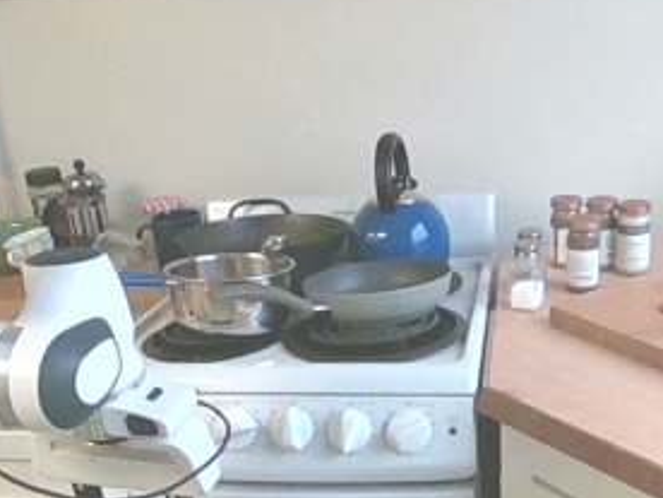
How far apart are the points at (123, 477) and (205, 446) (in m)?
0.099
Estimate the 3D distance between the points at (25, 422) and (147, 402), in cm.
13.5
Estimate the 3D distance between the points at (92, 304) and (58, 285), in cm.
3.3
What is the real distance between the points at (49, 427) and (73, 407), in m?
0.025
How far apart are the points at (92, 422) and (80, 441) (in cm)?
7.2
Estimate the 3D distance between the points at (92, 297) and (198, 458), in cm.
18.7
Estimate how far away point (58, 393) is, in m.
0.775
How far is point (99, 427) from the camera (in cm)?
89.4
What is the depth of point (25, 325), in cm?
79.6
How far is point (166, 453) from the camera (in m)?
0.919
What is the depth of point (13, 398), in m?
0.774
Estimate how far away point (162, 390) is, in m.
0.913
